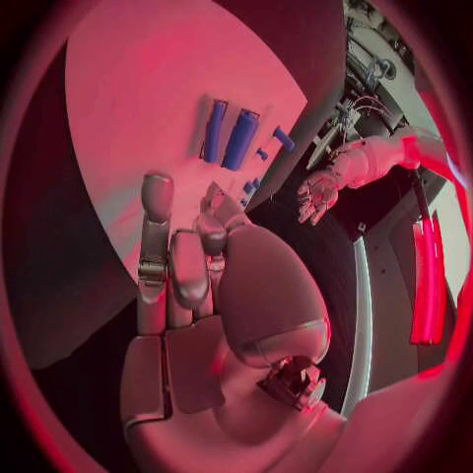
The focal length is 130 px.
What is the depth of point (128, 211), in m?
0.123
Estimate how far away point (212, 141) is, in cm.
12.7
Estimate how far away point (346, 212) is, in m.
2.045
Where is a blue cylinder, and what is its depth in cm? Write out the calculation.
Location: (245, 128)
Opposite edges: (227, 168), (251, 113)
Span in pixels = √((251 - 227)² + (168 - 113)²) = 60 px
True span ≈ 6.4 cm
Distance = focal length · true span / span in pixels = 130 · 6.4 / 60 = 13.9 cm
